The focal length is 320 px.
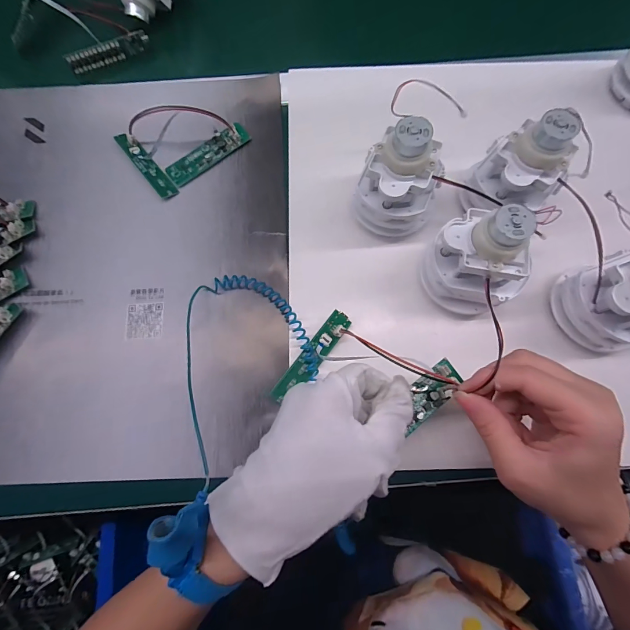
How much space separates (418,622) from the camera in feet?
0.764

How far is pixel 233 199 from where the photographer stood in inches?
11.54

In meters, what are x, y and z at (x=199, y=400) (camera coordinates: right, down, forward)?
(-0.088, 0.065, 0.248)

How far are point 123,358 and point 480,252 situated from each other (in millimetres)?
274

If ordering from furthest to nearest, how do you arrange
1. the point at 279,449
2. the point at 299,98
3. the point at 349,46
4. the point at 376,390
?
the point at 349,46 > the point at 299,98 > the point at 376,390 > the point at 279,449

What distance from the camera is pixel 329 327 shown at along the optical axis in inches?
9.93

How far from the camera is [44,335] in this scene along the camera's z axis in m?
0.262

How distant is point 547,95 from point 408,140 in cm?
23.2

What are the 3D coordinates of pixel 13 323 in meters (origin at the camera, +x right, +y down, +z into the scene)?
(-0.239, 0.007, 0.258)

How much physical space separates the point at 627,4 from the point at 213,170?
2.826ft

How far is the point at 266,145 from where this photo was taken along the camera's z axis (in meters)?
0.306

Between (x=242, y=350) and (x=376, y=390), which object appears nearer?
(x=376, y=390)

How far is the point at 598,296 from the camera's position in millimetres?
223

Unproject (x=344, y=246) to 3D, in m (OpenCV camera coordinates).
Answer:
(0.026, -0.061, 0.286)

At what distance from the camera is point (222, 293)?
0.888 ft

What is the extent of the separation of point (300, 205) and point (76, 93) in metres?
0.263

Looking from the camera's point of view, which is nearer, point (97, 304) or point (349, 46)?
point (97, 304)

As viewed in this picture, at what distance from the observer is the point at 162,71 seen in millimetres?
388

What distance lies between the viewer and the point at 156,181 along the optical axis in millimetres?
294

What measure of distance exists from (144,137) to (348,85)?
20.7 cm

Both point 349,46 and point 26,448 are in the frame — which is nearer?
point 26,448

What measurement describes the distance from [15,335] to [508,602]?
47.0cm

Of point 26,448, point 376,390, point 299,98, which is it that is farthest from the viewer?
point 299,98
